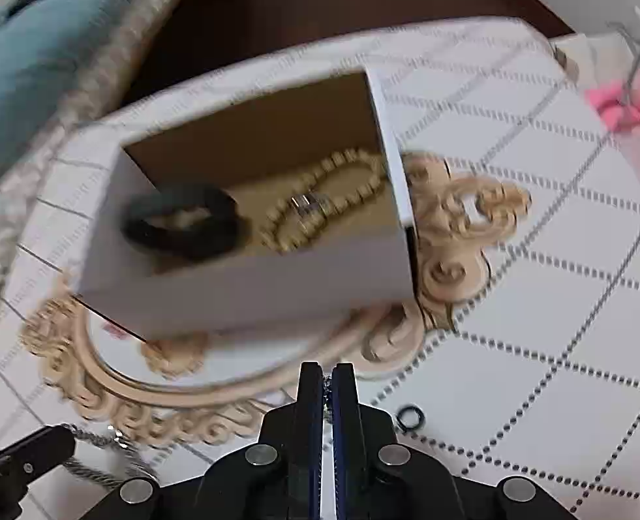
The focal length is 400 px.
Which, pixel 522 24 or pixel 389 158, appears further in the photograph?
pixel 522 24

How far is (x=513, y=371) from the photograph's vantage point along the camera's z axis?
0.178 m

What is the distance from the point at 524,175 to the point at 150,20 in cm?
86.5

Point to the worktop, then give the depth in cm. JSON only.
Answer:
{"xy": [590, 351], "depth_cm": 17.0}

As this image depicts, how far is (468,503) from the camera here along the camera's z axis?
0.065 m

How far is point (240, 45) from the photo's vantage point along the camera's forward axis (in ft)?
4.381

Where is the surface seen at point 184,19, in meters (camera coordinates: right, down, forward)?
(-0.680, -1.209, 1.682)

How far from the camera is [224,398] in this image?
8.30 inches

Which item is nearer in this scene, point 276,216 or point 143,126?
point 276,216

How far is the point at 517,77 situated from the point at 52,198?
1.561 feet

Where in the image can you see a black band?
(186,220)

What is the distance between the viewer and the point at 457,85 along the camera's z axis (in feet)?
0.952

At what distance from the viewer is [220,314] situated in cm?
21.1

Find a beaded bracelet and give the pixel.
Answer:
[323,207]

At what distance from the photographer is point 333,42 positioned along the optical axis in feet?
1.207

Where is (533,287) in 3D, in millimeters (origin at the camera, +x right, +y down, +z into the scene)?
(116, 14, 196)

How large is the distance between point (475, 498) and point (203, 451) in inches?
6.79

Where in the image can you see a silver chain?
[104,439]

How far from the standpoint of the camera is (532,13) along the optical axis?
1031 millimetres

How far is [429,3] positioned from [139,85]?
1157mm

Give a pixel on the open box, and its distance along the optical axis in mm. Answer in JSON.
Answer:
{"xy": [258, 286], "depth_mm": 186}

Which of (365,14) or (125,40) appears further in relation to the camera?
(365,14)
